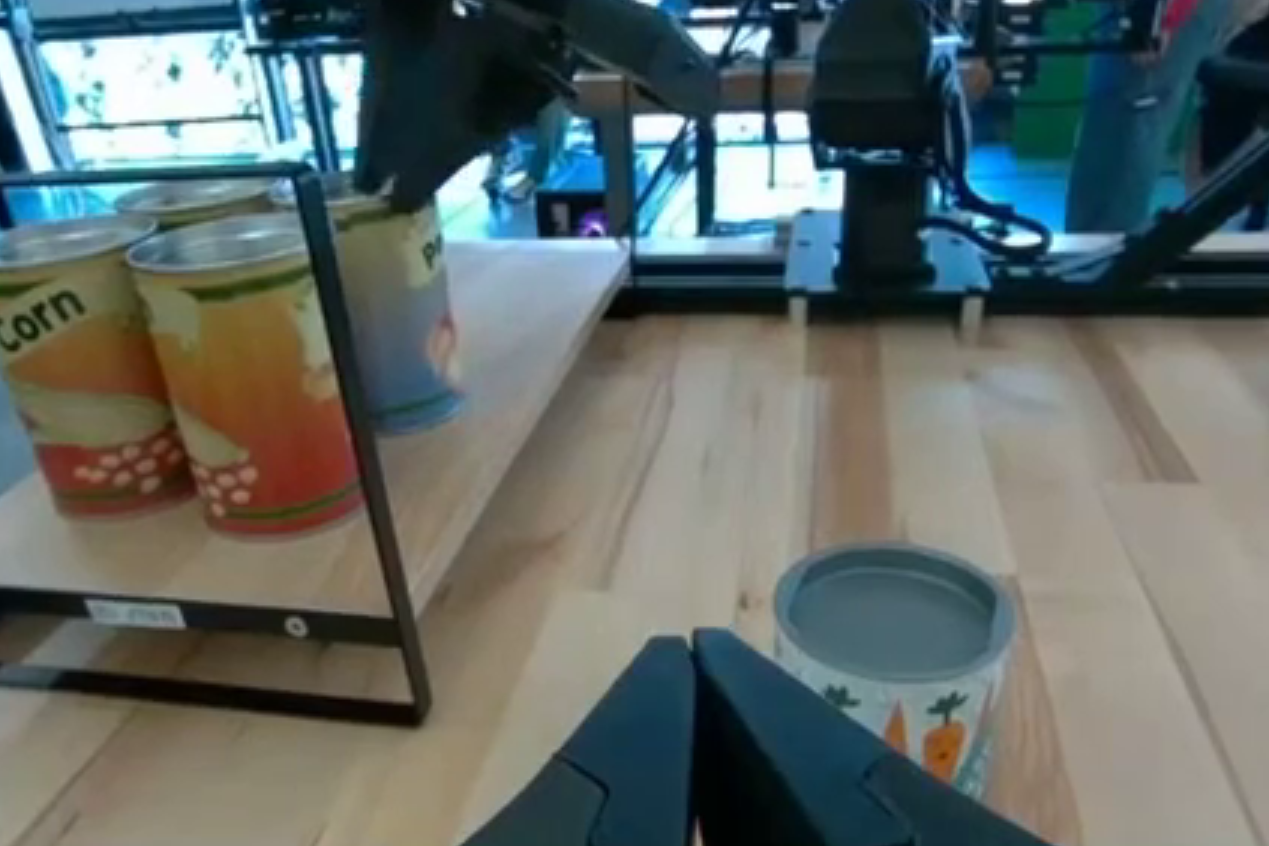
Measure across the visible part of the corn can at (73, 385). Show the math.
Physical span ≈ 10.6 cm
Endpoints: (50, 222), (92, 513)
Apparent span = sqrt((92 - 50)^2 + (513 - 222)^2) = 294 px
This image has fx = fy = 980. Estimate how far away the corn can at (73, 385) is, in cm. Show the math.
Distance from the camera = focal length * physical span / apparent span = 980 * 10.6 / 294 = 35.3 cm
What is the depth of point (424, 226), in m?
0.387
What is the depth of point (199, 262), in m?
0.306
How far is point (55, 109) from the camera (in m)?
3.704
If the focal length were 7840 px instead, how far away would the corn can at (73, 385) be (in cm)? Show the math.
Distance from the camera = focal length * physical span / apparent span = 7840 * 10.6 / 294 = 282.7 cm
